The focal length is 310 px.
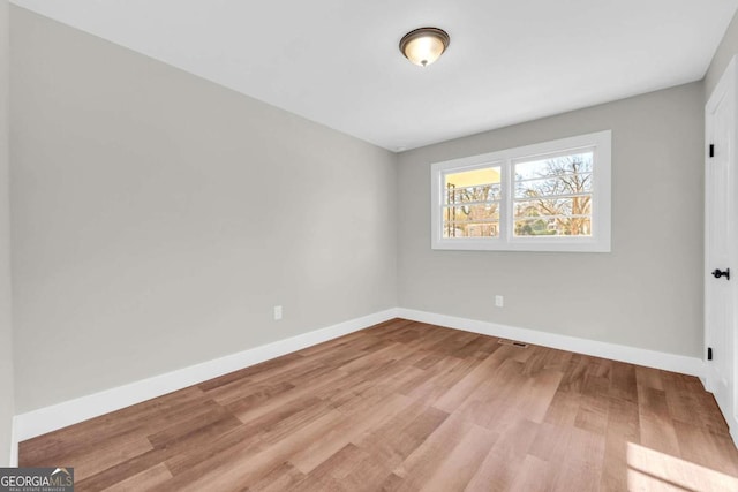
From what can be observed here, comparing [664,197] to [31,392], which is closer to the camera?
[31,392]

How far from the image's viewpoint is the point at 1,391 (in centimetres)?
132

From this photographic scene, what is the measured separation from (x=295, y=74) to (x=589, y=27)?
202 cm

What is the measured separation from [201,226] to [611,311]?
379 cm

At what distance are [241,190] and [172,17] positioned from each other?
1271 millimetres

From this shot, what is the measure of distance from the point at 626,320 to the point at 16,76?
190 inches

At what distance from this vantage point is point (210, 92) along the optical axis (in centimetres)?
258

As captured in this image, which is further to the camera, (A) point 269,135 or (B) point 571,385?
(A) point 269,135

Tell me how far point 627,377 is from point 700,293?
3.00ft

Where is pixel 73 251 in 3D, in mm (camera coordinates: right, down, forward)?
(-1842, 36, 1931)

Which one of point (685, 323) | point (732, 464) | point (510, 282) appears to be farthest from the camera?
point (510, 282)

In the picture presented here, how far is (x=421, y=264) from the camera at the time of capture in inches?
172

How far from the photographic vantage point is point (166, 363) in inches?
91.8

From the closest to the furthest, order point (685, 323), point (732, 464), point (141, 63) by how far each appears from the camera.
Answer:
point (732, 464) < point (141, 63) < point (685, 323)

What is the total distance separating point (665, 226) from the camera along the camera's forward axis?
270 centimetres

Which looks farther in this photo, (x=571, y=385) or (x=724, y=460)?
(x=571, y=385)

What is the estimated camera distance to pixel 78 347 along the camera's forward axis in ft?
6.41

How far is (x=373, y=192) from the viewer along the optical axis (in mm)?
4246

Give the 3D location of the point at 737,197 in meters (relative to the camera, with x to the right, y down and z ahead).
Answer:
(2.00, -0.26, 1.69)

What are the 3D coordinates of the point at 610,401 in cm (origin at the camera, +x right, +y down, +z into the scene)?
(172, 111, 220)

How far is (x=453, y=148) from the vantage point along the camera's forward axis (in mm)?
4039

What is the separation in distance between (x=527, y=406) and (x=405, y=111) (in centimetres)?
278

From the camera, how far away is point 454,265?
13.3 feet
